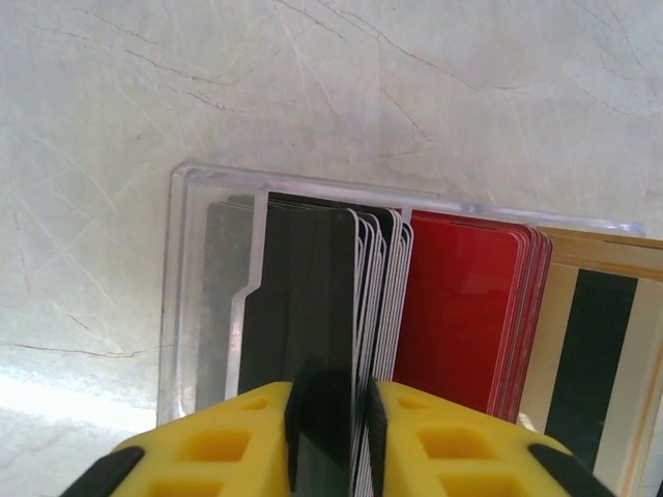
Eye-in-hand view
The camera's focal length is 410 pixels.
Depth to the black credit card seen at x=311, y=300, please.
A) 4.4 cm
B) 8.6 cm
B) 8.6 cm
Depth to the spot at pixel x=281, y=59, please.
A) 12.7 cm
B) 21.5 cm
A) 12.7 cm
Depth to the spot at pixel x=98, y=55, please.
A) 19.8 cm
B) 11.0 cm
B) 11.0 cm
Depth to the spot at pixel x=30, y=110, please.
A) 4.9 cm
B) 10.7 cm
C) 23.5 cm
B) 10.7 cm
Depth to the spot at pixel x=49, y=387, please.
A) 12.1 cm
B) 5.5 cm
A) 12.1 cm
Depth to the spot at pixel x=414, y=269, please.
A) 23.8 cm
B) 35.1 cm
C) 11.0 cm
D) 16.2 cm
C) 11.0 cm
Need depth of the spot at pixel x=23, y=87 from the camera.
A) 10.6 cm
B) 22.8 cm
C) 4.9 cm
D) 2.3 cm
A) 10.6 cm
